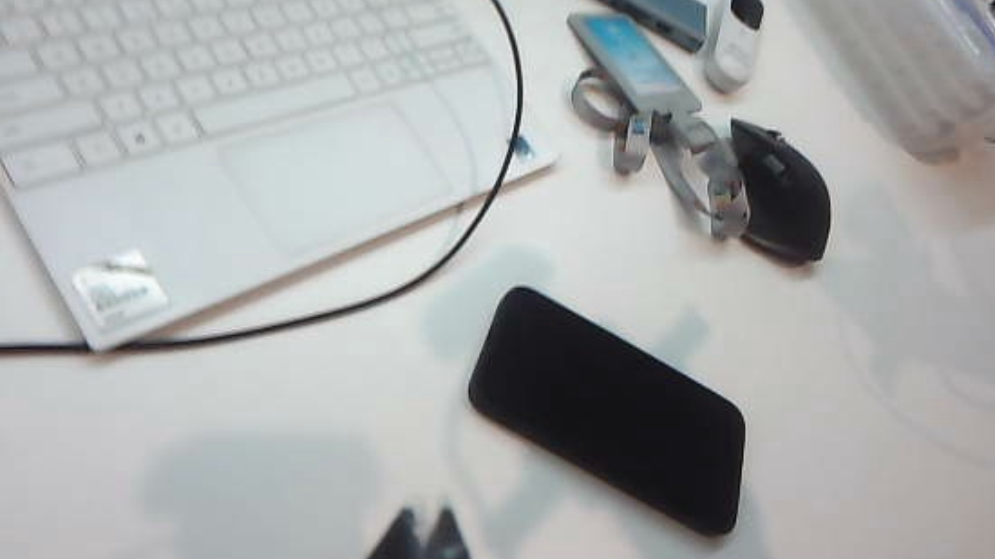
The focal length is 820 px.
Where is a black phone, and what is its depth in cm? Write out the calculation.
Pixel: (558, 380)
Endpoints: (487, 340), (739, 480)
Size in pixels = √((739 - 487)² + (480 - 340)²) = 288 px
Physical size ≈ 16.4 cm
Distance = focal length · physical size / size in pixels = 820 · 16.4 / 288 = 46.7 cm
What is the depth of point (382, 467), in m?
0.376
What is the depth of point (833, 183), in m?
0.681
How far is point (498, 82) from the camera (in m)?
0.541
